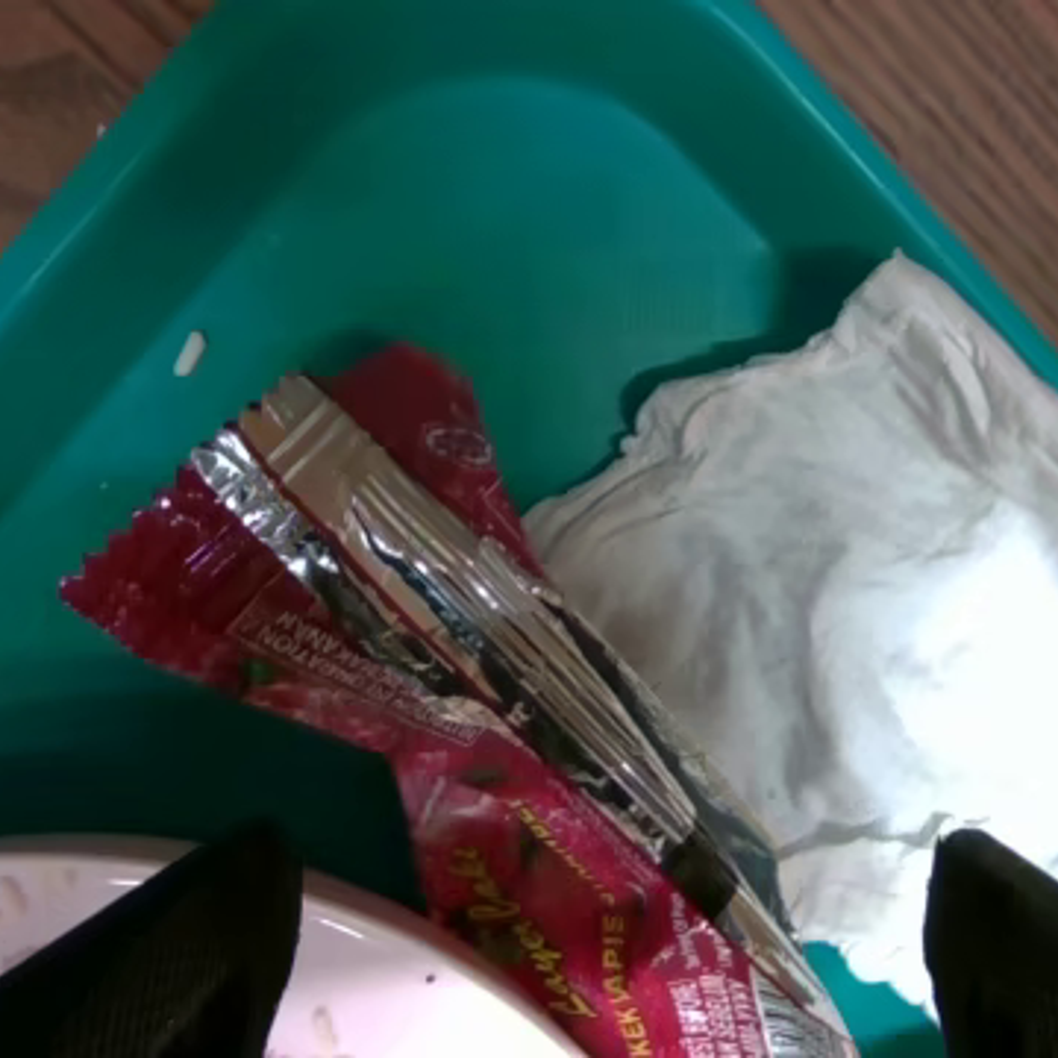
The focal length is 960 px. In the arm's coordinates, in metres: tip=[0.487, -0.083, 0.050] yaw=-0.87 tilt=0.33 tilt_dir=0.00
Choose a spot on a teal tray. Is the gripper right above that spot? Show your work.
Teal tray: pixel (565, 189)
Spot straight below the gripper: (588, 818)
Gap right in the picture ≈ 0.004 m
Gap up in the picture ≈ 0.071 m
Picture right, in the arm's axes = (cos(yaw), sin(yaw)) = (cos(-0.87), sin(-0.87)) = (0.645, -0.764)
Picture up, in the arm's axes = (-sin(yaw), cos(yaw)) = (0.764, 0.645)
Move = gap right × picture right + gap up × picture up = 0.004 × (0.645, -0.764) + 0.071 × (0.764, 0.645) = (0.057, 0.043) m
Target = tip + move = (0.487, -0.083) + (0.057, 0.043) = (0.544, -0.040) m
Length of the move = √(0.057² + 0.043²) = 0.071 m
Lined up (within 0.02 m)? 0.071 ≥ 0.02, so no
